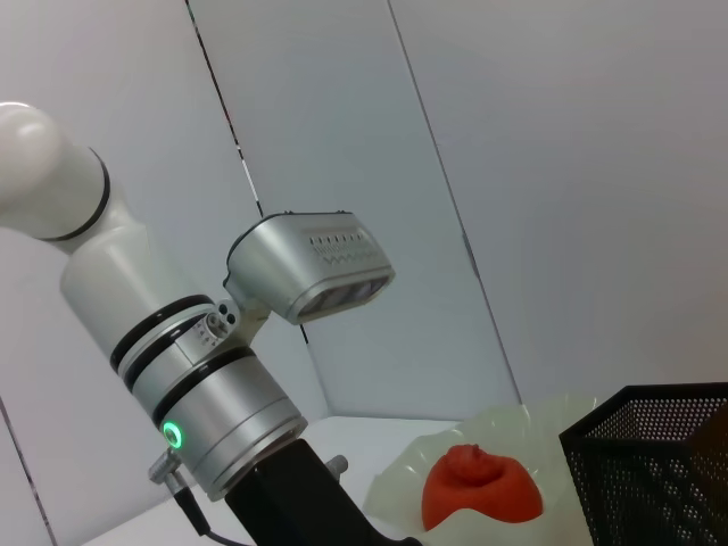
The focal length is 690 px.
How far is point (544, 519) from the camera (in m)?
0.435
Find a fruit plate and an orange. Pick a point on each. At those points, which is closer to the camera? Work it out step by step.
Fruit plate: pixel (545, 428), depth ≈ 59.0 cm
Orange: pixel (480, 487), depth ≈ 49.7 cm
Compare the depths: 49.7 < 59.0
Closer to the camera: orange
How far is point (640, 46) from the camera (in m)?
0.503
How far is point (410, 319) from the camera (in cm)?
82.2
